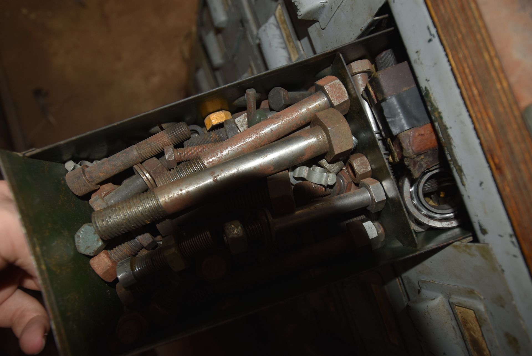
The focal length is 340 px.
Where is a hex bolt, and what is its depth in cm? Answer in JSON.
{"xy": [228, 176], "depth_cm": 20.9}
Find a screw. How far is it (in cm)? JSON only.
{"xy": [124, 159], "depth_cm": 24.2}
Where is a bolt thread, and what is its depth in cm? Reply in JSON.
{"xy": [127, 215], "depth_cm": 21.4}
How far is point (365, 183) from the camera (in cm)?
23.1
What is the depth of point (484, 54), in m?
0.17
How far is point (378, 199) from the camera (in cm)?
22.5
